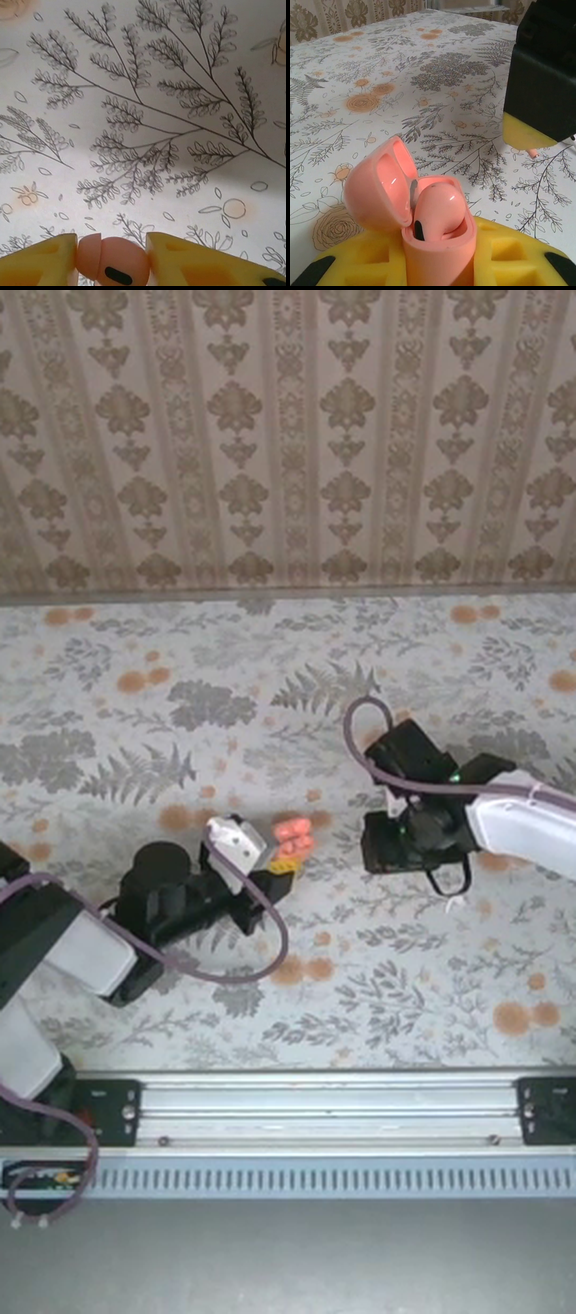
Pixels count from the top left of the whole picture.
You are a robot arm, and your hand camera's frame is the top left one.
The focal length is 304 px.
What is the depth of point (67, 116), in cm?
13.8
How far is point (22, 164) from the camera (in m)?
0.15
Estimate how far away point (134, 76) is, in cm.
12.8
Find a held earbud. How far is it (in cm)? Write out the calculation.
Pixel: (110, 259)
Edge pixels: (102, 285), (125, 238)
Size in the image = √((125 − 102)² + (285 − 238)²) = 52 px
True size ≈ 1.7 cm
Depth = focal length × true size / size in the image = 304 × 1.7 / 52 = 9.9 cm
